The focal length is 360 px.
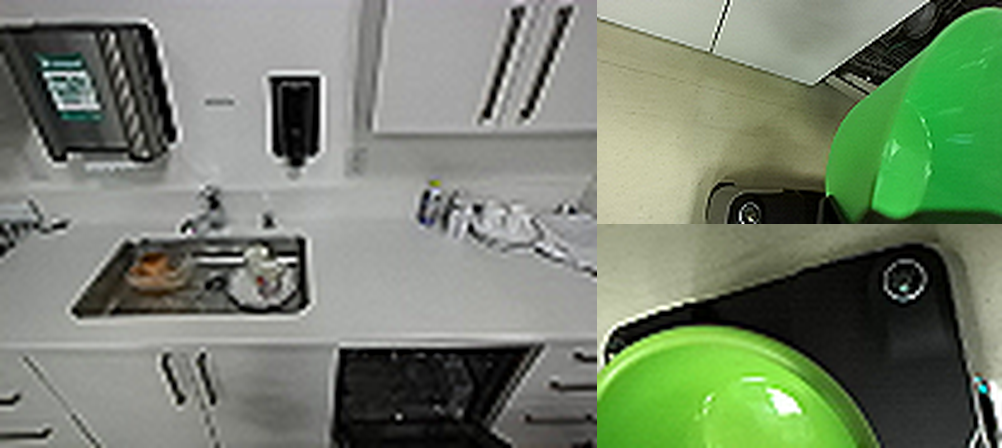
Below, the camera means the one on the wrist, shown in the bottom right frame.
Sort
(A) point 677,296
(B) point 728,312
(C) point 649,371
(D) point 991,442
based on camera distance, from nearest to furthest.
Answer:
(C) point 649,371, (D) point 991,442, (B) point 728,312, (A) point 677,296

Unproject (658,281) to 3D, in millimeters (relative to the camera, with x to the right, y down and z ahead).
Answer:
(-399, -156, 1034)

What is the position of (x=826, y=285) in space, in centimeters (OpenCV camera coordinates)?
(3.9, -7.2, 49.8)

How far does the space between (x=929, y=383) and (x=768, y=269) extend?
1.804ft

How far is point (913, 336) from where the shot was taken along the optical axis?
439 millimetres

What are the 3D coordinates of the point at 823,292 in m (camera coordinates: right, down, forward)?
(0.034, -0.061, 0.499)

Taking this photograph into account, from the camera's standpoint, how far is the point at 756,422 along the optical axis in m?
0.174

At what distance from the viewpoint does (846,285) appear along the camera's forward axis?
1.586 feet

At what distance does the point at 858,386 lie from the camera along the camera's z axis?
1.524 feet

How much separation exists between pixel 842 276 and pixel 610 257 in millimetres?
911

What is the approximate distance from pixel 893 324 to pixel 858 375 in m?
0.081

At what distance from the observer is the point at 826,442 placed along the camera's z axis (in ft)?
0.538

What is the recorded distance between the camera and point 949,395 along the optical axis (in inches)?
16.31

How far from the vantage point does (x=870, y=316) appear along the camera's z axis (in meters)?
0.465

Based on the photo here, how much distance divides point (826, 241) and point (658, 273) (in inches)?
20.37

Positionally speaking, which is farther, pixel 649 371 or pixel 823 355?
pixel 823 355

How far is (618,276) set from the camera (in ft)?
3.639

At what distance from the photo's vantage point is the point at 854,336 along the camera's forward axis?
47.3cm

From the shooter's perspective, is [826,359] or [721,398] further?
[826,359]

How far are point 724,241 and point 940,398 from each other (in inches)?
27.51

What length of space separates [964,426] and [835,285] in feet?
0.800

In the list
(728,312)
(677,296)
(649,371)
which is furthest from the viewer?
(677,296)
